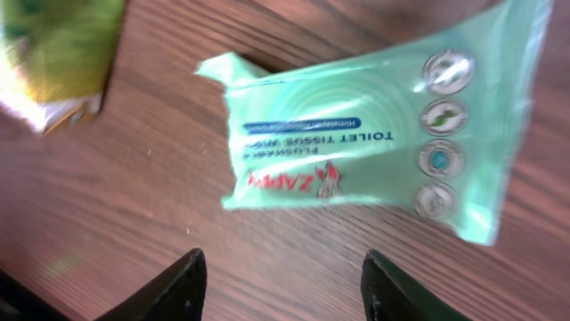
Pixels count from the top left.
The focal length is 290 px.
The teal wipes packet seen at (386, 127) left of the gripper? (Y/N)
N.
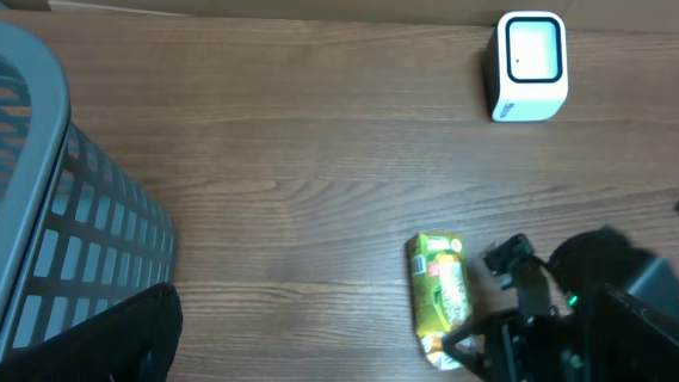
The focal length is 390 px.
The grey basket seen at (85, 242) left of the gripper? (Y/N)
Y.
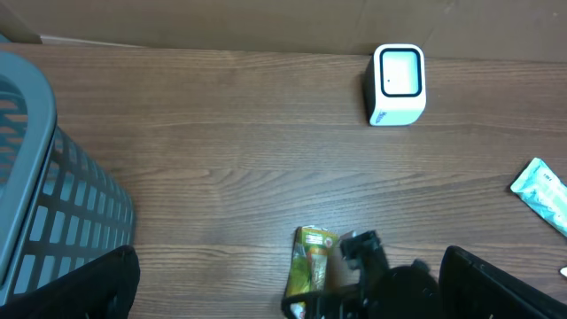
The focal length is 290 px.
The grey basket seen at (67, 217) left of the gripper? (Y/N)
Y.
